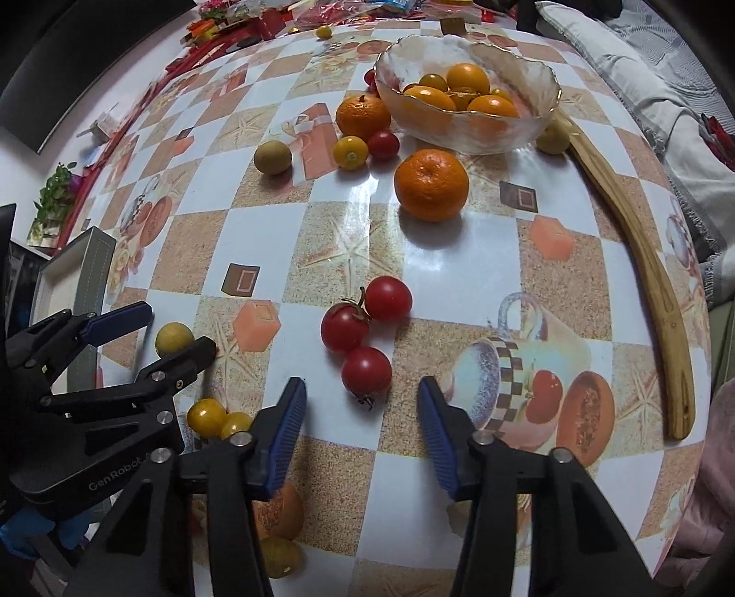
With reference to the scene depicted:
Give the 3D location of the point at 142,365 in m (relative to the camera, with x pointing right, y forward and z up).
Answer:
(-0.161, 0.160, -0.038)

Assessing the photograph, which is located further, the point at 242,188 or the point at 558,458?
the point at 242,188

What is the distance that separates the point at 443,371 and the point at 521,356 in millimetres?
40

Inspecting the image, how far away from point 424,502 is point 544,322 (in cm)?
10.6

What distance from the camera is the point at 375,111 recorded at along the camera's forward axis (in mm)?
146

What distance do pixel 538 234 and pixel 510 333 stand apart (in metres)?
0.062

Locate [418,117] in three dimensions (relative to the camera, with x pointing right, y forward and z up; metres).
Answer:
(0.031, 0.124, 0.106)

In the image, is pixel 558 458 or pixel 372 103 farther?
pixel 372 103

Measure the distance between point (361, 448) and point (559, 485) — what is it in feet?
0.303

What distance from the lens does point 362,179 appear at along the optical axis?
161mm

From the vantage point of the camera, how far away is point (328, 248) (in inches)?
5.98

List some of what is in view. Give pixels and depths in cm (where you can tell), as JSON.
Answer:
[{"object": "brownish-green fruit", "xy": [273, 157], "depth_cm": 15.8}, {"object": "glass bowl", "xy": [546, 74]}, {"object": "long wooden utensil", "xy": [643, 256]}]

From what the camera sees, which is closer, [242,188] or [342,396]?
[342,396]

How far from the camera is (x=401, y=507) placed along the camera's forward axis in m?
0.112

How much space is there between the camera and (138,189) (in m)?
0.224

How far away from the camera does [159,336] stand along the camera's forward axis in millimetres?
133

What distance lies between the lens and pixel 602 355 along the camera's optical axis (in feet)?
0.358

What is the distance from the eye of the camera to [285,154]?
0.159 metres
